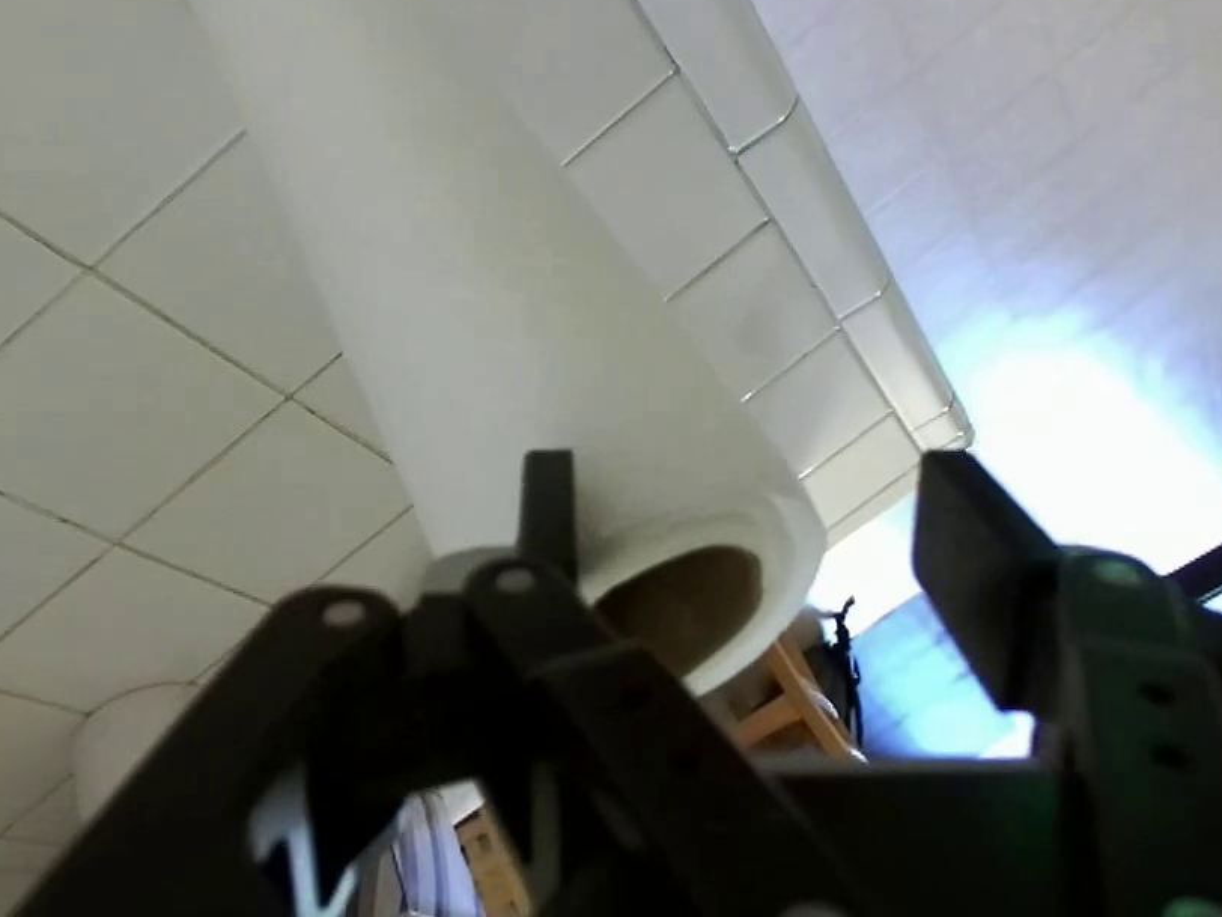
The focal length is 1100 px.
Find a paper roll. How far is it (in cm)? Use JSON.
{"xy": [522, 354], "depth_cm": 18.4}
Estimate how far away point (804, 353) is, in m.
0.624
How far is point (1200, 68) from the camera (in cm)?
203.8
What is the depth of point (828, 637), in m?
3.070
